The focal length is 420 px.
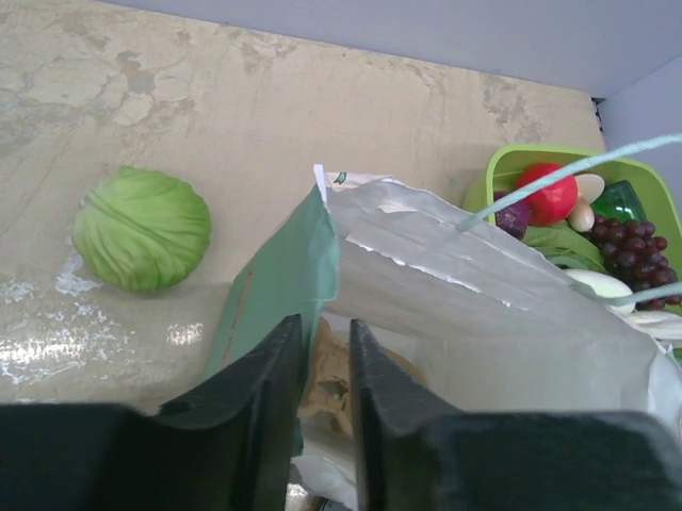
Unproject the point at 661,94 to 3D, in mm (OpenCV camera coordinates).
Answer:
(512, -269, 671)

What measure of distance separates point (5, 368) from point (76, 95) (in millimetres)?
246

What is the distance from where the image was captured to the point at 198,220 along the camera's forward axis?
33.1cm

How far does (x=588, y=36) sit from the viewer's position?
0.57m

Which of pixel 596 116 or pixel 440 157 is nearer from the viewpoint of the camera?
pixel 440 157

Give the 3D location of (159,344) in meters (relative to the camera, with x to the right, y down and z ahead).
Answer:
(-0.165, 0.075, 0.362)

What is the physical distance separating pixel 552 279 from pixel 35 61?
46.2cm

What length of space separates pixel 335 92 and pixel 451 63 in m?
0.20

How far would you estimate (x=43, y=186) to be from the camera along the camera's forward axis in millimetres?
353

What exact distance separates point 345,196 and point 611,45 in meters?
0.63

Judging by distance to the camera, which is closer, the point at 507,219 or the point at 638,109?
the point at 507,219

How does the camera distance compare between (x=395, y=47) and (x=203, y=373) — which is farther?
(x=395, y=47)

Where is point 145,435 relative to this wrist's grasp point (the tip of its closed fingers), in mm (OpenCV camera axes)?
(-8, -10, -116)

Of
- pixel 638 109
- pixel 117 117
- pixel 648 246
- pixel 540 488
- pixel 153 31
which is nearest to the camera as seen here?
pixel 540 488

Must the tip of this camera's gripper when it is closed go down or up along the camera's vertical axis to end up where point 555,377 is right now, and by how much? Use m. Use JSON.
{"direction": "down", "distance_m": 0.050}

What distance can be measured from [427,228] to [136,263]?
21.9cm

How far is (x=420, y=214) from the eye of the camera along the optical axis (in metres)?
0.19

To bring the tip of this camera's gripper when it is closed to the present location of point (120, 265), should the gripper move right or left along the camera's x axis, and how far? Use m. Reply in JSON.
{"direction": "left", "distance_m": 0.157}

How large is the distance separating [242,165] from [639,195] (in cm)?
56.9

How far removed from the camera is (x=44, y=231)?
13.64 inches

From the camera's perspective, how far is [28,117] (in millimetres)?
361

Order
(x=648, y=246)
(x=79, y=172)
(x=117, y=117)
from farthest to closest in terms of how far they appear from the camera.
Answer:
(x=648, y=246) → (x=117, y=117) → (x=79, y=172)

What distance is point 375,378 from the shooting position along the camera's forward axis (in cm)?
9.1

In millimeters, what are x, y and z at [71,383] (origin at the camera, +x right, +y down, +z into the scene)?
(-222, 101, 330)

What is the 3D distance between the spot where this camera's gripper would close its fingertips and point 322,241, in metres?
0.04

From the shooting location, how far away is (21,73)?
0.37m

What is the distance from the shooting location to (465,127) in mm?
573
